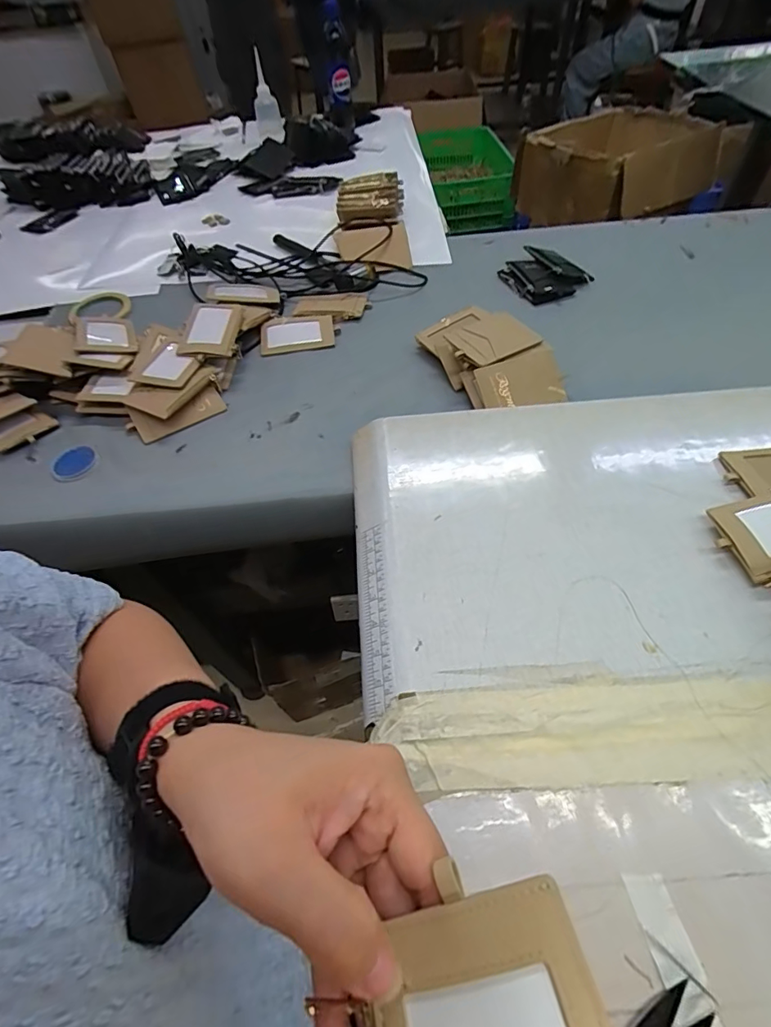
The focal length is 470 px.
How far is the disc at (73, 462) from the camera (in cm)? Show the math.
Edges: (52, 474), (95, 453)
Actual span ≈ 5.7 cm
Apparent span = √((95 − 52)² + (474 − 453)²) = 48 px
Distance from the camera = focal length × actual span / apparent span = 470 × 5.7 / 48 = 55.8 cm
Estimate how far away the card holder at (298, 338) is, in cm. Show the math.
Edges: (260, 339), (334, 330)
Actual span ≈ 11.3 cm
Apparent span = √((334 − 260)² + (339 − 330)²) = 75 px
Distance from the camera = focal length × actual span / apparent span = 470 × 11.3 / 75 = 70.8 cm
